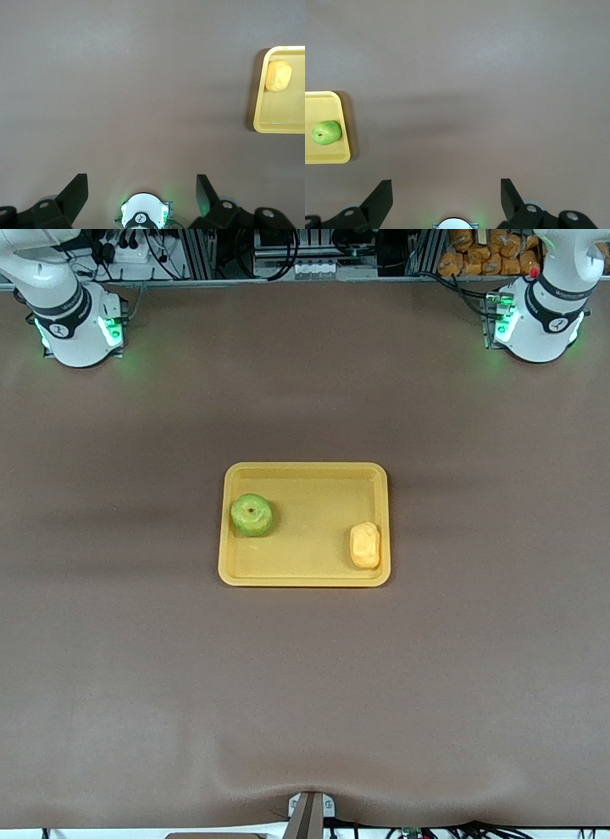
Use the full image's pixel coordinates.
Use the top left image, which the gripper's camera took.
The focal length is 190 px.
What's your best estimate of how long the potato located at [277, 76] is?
9.2 cm
